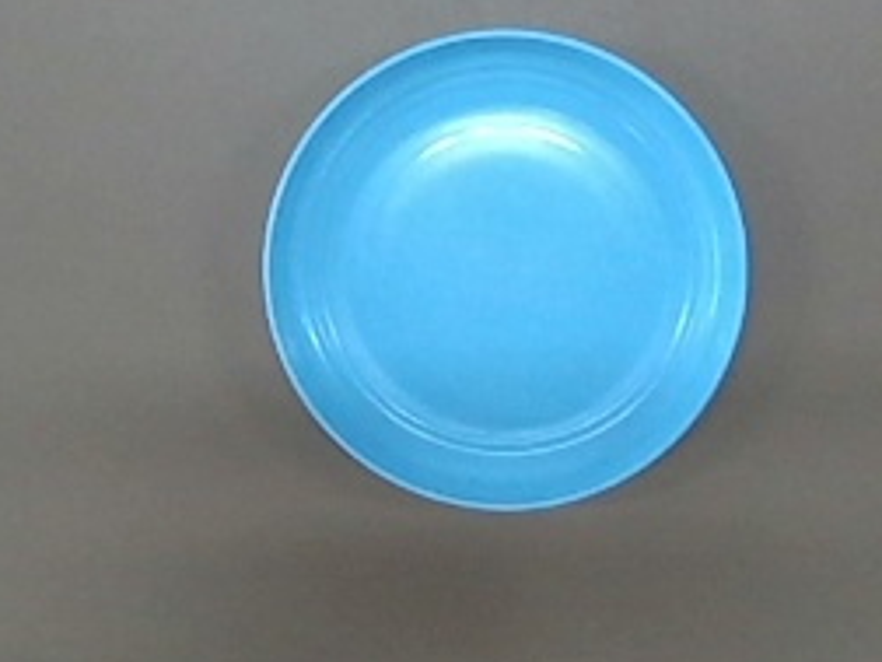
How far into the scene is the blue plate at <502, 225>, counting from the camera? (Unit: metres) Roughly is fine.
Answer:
Depth: 0.57 metres.
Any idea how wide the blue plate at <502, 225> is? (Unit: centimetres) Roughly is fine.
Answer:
Around 19 centimetres, I'd say.
